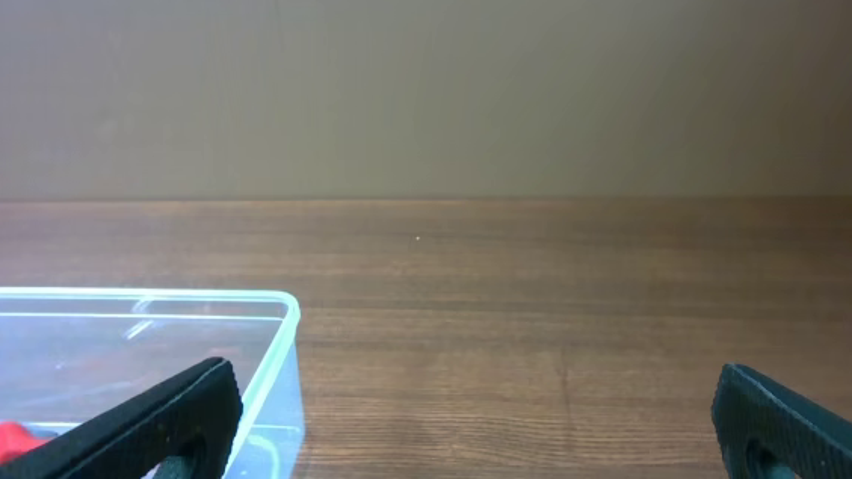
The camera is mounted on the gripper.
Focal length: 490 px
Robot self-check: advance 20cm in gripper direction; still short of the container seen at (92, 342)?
no

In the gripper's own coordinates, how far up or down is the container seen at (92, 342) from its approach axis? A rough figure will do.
down 13cm

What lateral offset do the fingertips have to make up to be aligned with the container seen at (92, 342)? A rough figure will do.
left 24cm

